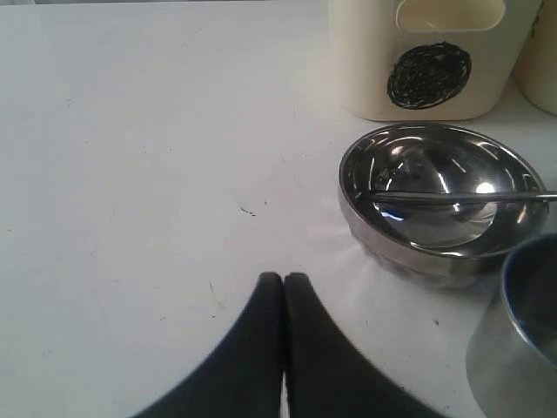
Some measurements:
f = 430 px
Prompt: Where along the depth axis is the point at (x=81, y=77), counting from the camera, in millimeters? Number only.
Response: 488

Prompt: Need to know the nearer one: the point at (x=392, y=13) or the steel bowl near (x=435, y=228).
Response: steel bowl near (x=435, y=228)

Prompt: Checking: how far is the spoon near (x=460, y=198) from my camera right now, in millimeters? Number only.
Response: 257

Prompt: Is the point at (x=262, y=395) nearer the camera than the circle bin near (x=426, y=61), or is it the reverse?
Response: point at (x=262, y=395)

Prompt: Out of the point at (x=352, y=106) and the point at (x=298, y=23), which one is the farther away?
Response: point at (x=298, y=23)

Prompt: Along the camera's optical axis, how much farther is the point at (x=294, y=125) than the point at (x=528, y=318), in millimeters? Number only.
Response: 187

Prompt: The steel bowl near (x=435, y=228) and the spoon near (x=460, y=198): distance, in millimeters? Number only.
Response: 24

